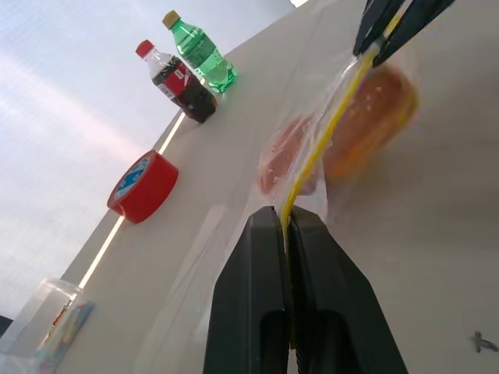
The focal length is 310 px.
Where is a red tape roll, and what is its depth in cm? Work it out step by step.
Position in the image: (148, 182)
Edge pixels: (121, 214), (166, 160)
Apparent span = √((166 − 121)² + (214 − 160)²) = 70 px
Actual span ≈ 10.2 cm
Depth = focal length × actual span ÷ apparent span = 310 × 10.2 ÷ 70 = 45.2 cm
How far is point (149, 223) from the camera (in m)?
0.432
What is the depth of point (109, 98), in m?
0.762
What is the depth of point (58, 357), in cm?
34.1
